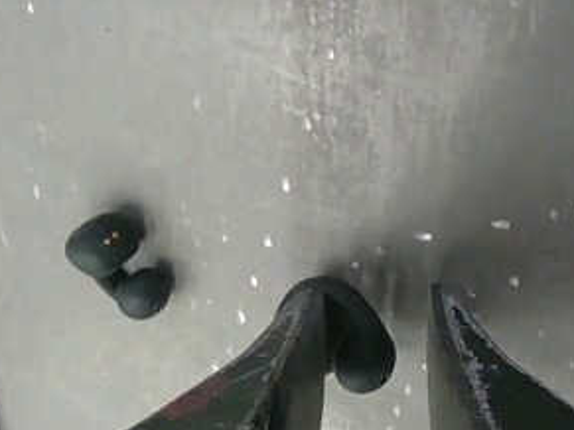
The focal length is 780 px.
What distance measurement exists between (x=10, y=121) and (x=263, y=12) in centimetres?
8.4

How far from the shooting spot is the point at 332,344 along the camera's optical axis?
0.526 ft

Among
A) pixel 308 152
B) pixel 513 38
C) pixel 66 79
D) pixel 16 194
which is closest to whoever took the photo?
pixel 513 38

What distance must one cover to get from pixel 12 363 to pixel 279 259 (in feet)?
0.386

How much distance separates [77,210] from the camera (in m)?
0.198

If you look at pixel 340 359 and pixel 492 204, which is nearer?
pixel 492 204

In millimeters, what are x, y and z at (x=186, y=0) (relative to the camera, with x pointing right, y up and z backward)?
(-19, 42, -153)

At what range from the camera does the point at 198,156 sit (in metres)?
0.168

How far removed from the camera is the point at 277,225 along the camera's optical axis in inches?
6.45

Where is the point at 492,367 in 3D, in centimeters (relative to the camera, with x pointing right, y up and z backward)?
(2.7, -2.0, -10.1)

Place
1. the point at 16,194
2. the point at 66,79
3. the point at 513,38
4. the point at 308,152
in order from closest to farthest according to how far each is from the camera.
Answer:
the point at 513,38, the point at 308,152, the point at 66,79, the point at 16,194

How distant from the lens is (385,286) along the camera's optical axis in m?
0.154

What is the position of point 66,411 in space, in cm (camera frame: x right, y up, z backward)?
(-6.5, -5.8, -24.1)

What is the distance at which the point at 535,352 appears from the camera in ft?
0.462

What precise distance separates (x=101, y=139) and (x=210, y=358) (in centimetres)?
5.8

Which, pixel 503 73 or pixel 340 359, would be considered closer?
pixel 503 73

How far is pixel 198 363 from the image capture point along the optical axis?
0.647 ft

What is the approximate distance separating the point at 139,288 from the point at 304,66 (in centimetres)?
6.9

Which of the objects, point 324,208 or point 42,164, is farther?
point 42,164

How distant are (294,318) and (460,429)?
0.044 m

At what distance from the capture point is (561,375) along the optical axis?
140 millimetres

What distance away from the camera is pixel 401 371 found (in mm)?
161

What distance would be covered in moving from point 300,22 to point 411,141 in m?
0.029
